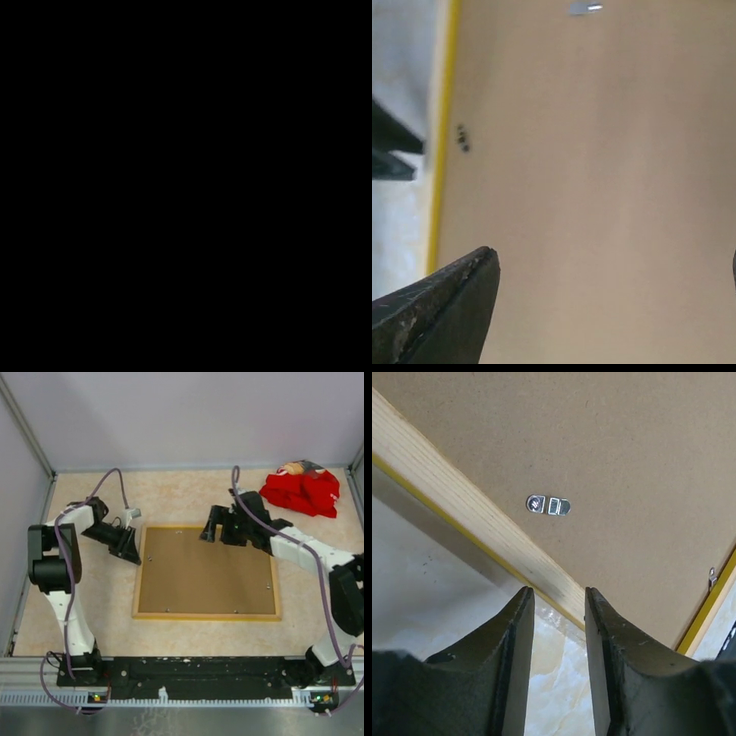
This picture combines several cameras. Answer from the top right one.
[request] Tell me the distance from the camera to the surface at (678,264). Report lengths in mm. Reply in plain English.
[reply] The depth of the surface at (678,264) is 251 millimeters.
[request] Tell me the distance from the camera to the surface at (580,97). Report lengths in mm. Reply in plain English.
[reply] The depth of the surface at (580,97) is 284 millimeters.
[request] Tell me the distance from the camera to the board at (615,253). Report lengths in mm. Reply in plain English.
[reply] The depth of the board at (615,253) is 279 millimeters.
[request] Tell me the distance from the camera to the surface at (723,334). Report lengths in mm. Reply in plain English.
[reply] The depth of the surface at (723,334) is 237 millimeters.
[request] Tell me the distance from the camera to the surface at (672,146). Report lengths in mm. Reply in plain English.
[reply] The depth of the surface at (672,146) is 246 millimeters.
